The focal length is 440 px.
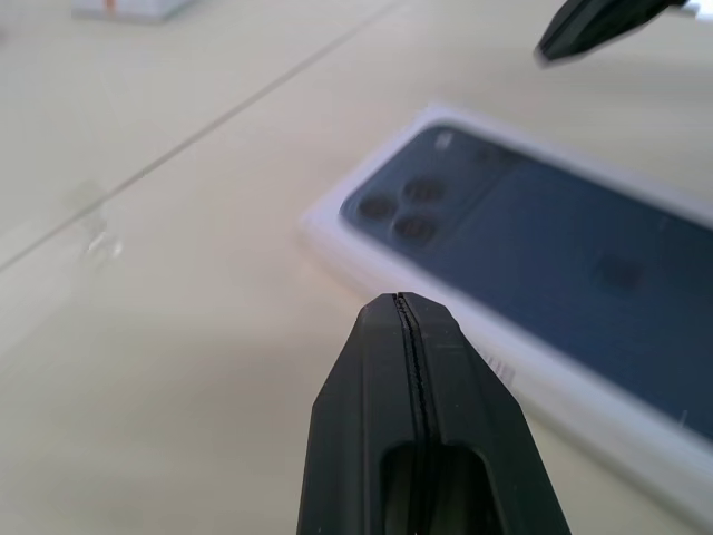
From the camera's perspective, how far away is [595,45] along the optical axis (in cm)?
19.0

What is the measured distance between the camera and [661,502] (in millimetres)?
126

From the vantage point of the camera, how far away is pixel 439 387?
0.06m

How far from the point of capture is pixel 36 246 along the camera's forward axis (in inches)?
8.20

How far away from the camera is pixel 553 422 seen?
134 mm

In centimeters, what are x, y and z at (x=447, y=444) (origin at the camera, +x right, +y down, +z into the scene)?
(1.2, 2.3, 5.7)

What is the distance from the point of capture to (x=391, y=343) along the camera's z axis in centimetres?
7.2

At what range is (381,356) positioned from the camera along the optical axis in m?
0.07

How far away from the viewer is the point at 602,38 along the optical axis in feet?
0.62

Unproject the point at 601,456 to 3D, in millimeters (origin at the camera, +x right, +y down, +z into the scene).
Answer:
(73, 56, 131)

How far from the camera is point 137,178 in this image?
0.24m
